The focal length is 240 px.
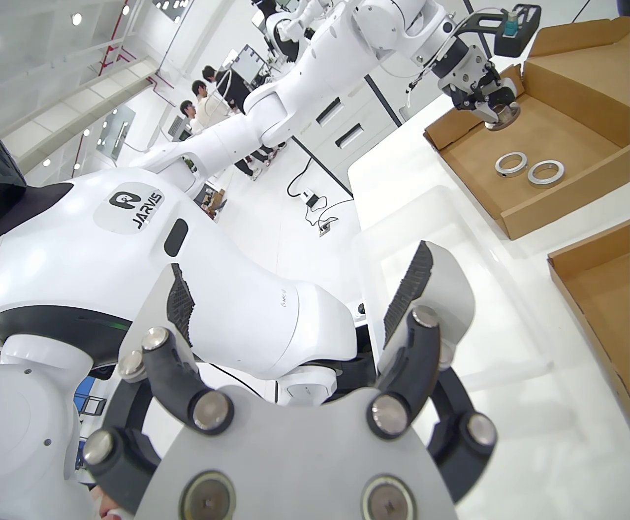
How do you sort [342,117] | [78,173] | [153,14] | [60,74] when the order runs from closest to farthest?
1. [342,117]
2. [60,74]
3. [153,14]
4. [78,173]

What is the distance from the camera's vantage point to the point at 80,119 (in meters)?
4.15

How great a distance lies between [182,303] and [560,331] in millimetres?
421

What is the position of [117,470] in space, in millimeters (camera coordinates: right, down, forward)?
(-44, 51, 51)

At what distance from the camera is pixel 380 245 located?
1.668ft

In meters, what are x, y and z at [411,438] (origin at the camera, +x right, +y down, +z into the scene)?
(0.025, 0.043, 0.053)

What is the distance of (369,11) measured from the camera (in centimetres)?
31.4

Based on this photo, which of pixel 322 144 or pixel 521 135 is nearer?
pixel 521 135

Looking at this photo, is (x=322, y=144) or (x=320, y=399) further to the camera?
(x=322, y=144)

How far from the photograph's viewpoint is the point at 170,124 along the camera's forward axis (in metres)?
5.41

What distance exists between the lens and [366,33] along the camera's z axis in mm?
344

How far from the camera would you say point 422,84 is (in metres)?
0.82

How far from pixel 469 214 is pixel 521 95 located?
1.010 feet

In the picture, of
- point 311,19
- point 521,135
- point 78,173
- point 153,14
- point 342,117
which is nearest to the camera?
point 521,135

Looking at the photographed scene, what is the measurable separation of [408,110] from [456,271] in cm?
103.6

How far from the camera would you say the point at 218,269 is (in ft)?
1.25

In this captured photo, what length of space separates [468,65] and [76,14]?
5977 mm

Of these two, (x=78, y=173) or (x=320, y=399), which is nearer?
(x=320, y=399)

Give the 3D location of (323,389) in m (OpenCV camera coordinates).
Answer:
(0.040, 0.299, 0.510)

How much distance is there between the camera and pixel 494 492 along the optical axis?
24.5cm

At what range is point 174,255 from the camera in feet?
1.07

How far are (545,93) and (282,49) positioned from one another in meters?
1.90

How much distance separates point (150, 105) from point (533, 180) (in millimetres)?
6957
